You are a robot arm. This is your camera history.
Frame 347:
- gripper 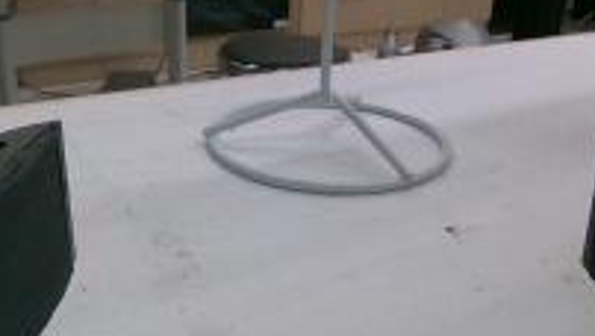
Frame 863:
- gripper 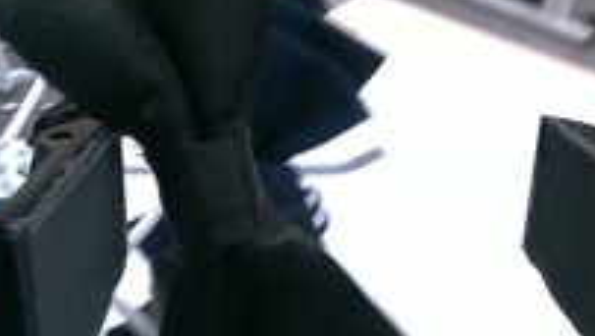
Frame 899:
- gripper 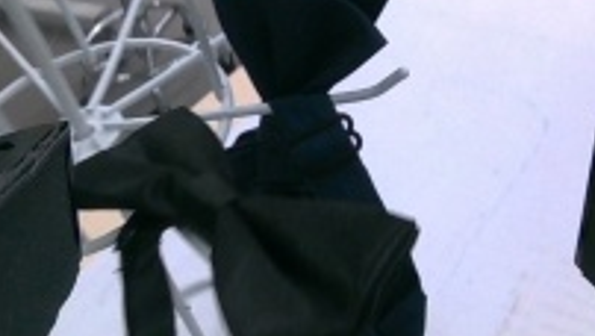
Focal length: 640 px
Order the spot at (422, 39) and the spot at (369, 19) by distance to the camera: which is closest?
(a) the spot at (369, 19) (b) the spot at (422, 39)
a
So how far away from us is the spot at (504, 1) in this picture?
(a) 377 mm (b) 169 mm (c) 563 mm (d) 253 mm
c
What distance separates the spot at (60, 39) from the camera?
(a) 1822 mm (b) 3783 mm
a
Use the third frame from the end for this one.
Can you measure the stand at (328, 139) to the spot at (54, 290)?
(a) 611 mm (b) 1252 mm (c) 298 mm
c
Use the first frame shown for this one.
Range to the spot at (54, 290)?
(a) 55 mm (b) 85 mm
b
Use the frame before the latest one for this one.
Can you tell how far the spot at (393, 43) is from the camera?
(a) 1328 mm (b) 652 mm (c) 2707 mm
b
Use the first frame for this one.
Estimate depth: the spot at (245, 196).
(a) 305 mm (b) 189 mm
a
